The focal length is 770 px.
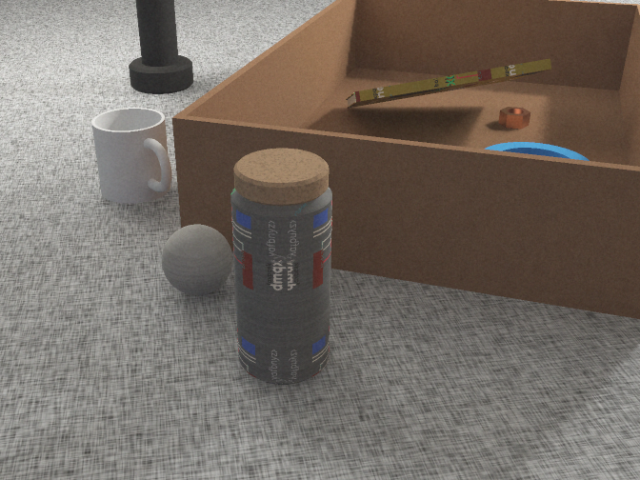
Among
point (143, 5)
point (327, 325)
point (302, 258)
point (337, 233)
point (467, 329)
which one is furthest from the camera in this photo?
point (143, 5)

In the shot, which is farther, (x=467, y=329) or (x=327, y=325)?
(x=467, y=329)

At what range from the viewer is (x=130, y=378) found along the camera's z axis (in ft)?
1.715

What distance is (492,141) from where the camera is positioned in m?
0.916

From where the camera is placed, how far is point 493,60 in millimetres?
1122

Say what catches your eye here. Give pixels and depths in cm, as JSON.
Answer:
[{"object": "nut", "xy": [514, 117], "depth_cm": 94.8}, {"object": "mug", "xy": [131, 154], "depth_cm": 74.0}, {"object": "jar", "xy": [282, 264], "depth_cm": 46.8}, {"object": "book", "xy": [447, 83], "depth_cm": 86.8}]

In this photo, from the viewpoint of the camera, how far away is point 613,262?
0.581 metres

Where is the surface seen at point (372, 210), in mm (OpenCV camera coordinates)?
(43, -23, 620)

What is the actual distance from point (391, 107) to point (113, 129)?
15.48 inches

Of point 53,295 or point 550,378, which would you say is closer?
point 550,378

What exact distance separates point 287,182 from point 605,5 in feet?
2.546

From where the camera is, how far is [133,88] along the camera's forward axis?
1084mm

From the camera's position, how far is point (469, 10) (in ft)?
3.610

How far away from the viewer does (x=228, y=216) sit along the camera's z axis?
66.4 cm

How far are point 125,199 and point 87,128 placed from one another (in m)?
0.236

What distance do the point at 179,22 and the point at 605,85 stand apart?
31.22 inches

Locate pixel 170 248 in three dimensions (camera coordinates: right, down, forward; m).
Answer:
(-0.116, 0.006, 0.590)

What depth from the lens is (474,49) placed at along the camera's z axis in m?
1.122
